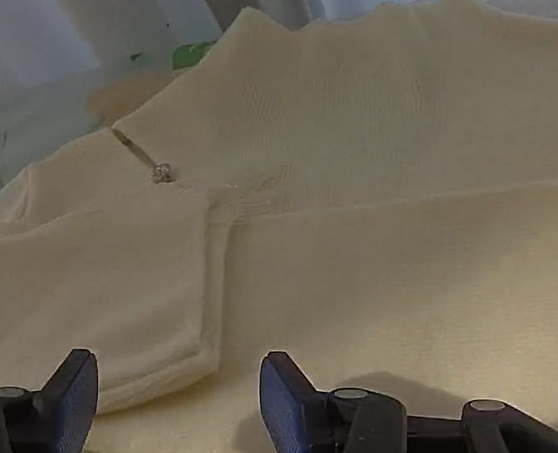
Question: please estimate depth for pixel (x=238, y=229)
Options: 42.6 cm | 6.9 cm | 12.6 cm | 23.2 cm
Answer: 23.2 cm

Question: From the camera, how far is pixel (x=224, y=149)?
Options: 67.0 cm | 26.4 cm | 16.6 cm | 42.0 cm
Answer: 26.4 cm

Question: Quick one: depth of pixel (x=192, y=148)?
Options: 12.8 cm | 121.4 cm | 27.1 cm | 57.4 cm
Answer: 27.1 cm

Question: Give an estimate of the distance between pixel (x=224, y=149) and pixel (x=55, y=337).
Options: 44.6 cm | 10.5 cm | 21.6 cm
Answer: 10.5 cm

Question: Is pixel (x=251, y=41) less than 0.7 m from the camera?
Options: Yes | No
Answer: Yes

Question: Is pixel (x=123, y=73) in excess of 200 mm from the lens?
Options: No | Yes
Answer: Yes

